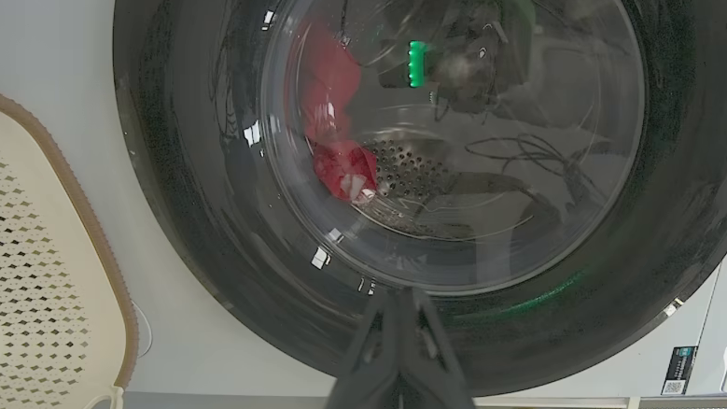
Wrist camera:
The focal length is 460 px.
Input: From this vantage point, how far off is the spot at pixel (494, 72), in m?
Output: 0.354 m
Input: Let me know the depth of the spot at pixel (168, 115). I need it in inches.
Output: 13.0 in
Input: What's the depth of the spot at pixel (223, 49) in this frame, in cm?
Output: 31.7 cm
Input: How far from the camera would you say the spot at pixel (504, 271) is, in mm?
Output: 372 mm
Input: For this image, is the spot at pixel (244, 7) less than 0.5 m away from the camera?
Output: Yes
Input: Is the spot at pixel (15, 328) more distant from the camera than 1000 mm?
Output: No
